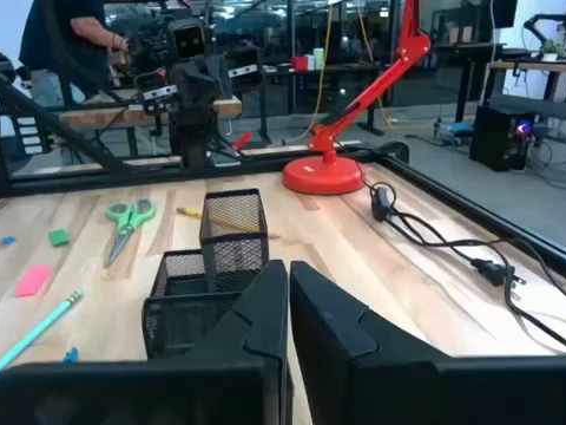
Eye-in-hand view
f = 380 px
Distance from camera to the table at (60, 283) minus distance to the organizer at (212, 276): what is it? -> 0.4 feet
depth from camera for point (145, 241) -> 1.6 feet
Point (551, 47) closer than 20 feet to the lens? Reply YES or NO. -> YES
I'm trying to tell which is farther from the camera, point (171, 210) or point (84, 50). -> Point (84, 50)
What's the range from the camera to point (540, 105)? -> 9.8 feet
